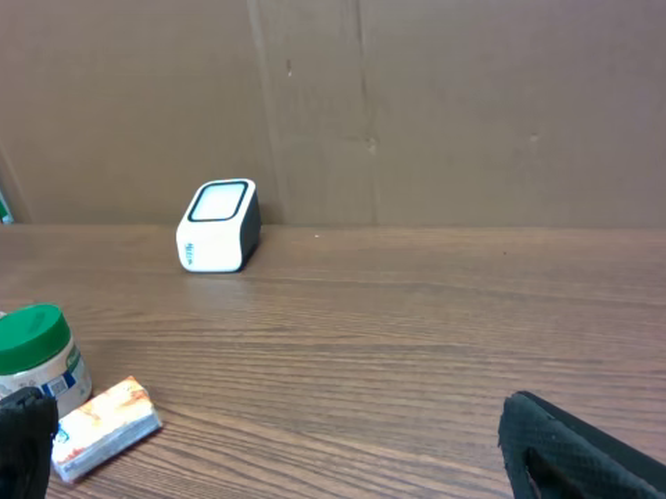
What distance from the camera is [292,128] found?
24.77 inches

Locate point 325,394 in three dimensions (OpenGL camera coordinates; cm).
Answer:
(-0.7, -11.6, -36.0)

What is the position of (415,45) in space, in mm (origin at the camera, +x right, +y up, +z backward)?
(95, 238, -533)

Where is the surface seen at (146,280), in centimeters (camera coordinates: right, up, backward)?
(-24.9, -4.2, -57.8)

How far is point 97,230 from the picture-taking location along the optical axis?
2.575ft

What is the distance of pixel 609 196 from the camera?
0.548 metres

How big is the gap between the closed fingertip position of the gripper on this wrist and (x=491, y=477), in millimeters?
242

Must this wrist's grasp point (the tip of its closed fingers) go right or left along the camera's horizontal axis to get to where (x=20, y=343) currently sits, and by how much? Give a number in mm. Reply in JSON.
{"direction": "left", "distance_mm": 228}

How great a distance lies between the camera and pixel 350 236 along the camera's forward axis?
0.635 metres

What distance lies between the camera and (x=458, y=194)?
1.972ft

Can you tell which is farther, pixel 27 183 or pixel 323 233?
pixel 27 183

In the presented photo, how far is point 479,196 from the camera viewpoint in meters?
0.593

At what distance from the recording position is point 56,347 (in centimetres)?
33.7

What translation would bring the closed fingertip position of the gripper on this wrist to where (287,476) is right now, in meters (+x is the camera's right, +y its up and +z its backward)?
(-0.020, -0.116, -0.202)

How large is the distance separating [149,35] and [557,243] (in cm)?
61.7

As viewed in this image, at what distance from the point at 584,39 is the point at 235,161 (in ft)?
1.515

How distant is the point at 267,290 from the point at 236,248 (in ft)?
0.242

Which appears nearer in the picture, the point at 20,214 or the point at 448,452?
the point at 448,452

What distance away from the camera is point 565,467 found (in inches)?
3.14

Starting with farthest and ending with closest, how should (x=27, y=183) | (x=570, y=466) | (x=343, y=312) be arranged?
1. (x=27, y=183)
2. (x=343, y=312)
3. (x=570, y=466)

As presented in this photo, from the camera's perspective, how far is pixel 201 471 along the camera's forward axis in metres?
0.303

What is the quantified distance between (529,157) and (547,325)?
228 millimetres

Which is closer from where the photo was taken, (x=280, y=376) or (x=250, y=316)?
(x=280, y=376)

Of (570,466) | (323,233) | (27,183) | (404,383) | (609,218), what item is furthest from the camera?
(27,183)

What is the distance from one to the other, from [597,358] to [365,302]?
7.99 inches

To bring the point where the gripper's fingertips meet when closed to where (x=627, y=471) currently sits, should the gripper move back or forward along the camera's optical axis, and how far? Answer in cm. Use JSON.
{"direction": "back", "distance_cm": 2.7}

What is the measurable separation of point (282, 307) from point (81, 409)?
8.65 inches
